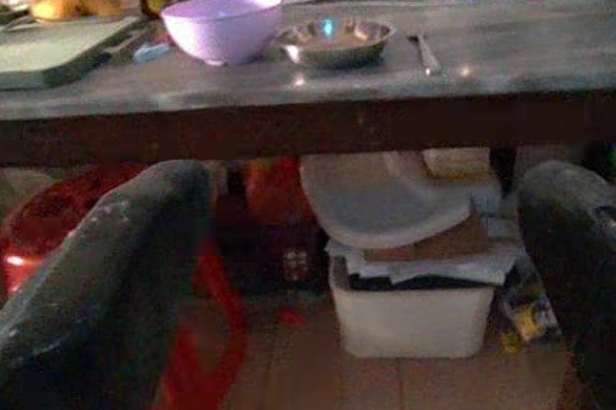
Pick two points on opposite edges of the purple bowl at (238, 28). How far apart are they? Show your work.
Actual span ≈ 12.5 cm
Edges: (168, 33), (280, 26)
Span in the image = √((280 − 168)² + (33 − 26)²) = 112 px
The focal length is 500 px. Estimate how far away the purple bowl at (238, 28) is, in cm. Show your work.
Distance from the camera = focal length × actual span / span in the image = 500 × 12.5 / 112 = 55.8 cm
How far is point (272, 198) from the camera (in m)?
1.082
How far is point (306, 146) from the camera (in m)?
0.545
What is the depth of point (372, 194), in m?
1.032
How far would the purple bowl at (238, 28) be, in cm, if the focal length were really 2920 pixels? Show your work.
Distance from the camera = focal length × actual span / span in the image = 2920 × 12.5 / 112 = 325.9 cm
